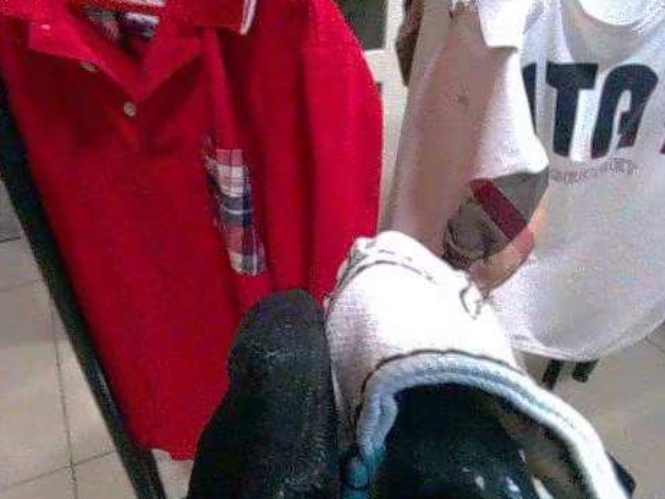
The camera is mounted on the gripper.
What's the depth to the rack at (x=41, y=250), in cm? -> 49.6 centimetres
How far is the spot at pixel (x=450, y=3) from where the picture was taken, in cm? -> 51.9 centimetres
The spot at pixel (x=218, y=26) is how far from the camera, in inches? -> 14.4 inches
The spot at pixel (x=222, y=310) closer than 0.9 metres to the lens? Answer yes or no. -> yes
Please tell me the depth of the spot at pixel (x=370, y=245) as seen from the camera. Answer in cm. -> 9.8 centimetres
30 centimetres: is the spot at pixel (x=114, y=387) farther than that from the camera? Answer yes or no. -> yes
